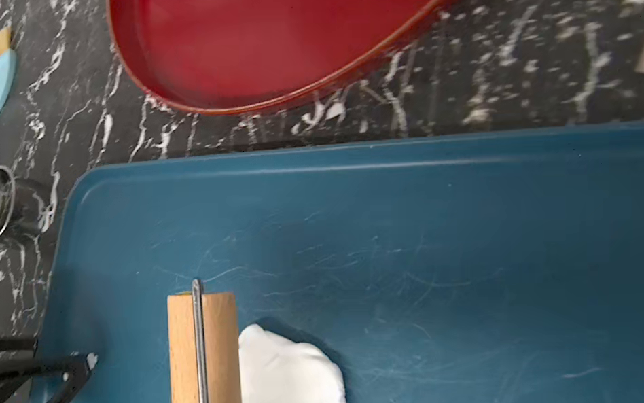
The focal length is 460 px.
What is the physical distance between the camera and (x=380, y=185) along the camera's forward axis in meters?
0.255

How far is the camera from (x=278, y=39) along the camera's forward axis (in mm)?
305

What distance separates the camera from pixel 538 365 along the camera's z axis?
0.213m

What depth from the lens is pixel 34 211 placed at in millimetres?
374

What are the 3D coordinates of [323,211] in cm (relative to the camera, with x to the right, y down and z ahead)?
(-0.2, 0.5, 26.2)

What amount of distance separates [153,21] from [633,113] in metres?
0.308

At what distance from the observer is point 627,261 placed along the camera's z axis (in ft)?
0.701

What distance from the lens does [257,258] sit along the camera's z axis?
269 mm

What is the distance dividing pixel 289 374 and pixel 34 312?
0.812 ft

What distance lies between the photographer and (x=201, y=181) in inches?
11.79

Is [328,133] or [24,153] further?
[24,153]

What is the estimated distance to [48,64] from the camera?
42.3 cm

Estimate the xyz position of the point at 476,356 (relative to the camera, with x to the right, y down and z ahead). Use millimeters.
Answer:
(61, 61, 220)

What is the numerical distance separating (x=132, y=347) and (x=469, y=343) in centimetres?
20.0

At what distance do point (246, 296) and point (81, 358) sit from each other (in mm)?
125

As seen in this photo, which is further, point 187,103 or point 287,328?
point 187,103

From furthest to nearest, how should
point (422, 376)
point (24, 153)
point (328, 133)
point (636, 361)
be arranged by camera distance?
1. point (24, 153)
2. point (328, 133)
3. point (422, 376)
4. point (636, 361)
